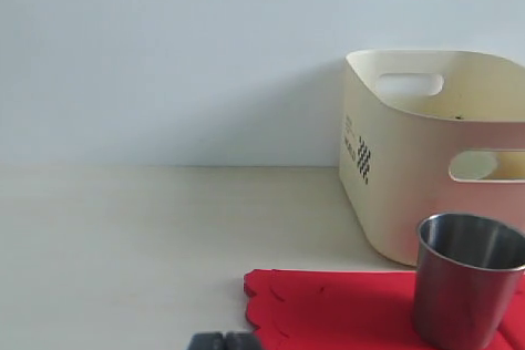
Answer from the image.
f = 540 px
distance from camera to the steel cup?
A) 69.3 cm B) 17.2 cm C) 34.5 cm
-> C
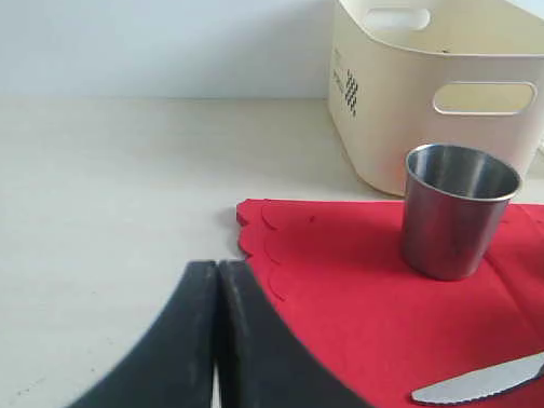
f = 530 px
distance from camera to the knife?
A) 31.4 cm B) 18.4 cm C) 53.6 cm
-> A
